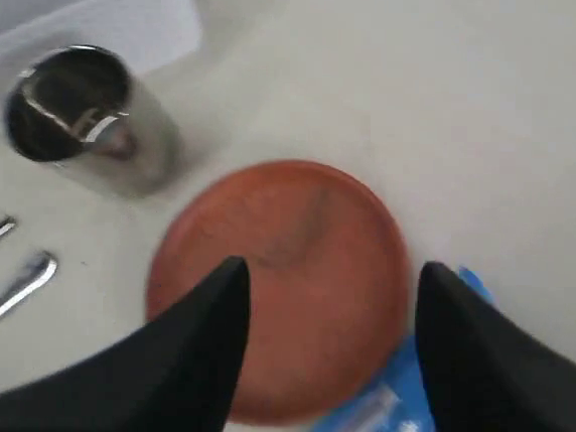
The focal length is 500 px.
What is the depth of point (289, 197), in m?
0.298
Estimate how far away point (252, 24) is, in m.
0.349
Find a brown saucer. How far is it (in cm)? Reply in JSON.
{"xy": [320, 245], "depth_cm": 29.0}
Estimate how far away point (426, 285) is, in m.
0.109
